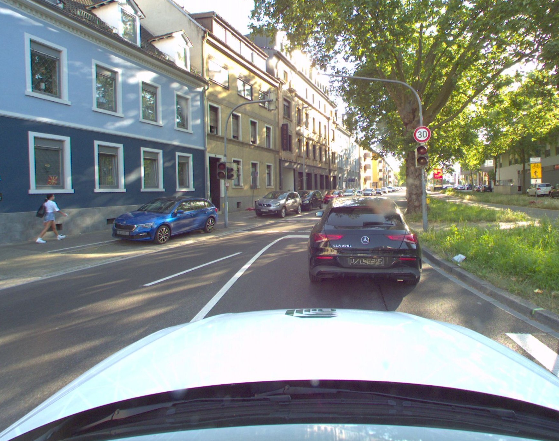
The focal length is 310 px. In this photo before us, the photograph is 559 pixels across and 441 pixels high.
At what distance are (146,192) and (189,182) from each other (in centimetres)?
315

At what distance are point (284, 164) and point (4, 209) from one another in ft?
69.7

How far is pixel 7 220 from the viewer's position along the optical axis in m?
10.8

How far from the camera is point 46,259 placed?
8701 millimetres

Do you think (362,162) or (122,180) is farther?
(362,162)

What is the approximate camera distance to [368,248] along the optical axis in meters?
4.35

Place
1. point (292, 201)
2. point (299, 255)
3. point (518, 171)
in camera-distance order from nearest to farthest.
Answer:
point (299, 255) → point (292, 201) → point (518, 171)

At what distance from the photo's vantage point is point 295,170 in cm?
3197

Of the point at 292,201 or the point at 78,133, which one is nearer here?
the point at 78,133

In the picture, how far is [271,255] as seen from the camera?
302 inches

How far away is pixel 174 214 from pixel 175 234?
2.35 feet

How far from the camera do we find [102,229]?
45.0 feet

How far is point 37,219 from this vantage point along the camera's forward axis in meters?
11.5

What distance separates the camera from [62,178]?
12415 millimetres

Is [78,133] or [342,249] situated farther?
[78,133]

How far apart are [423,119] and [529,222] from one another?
347 inches

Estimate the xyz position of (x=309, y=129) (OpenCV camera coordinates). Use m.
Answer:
(3.77, -10.83, 36.27)

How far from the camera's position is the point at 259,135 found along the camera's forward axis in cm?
2529

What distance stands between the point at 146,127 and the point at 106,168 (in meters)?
2.64

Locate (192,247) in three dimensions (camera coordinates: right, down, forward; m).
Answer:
(-2.66, 0.80, 10.14)

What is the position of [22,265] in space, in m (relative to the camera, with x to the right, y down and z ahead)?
(-6.07, 1.02, 8.16)

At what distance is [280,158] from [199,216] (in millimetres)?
17357

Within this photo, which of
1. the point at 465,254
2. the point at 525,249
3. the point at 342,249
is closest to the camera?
the point at 342,249
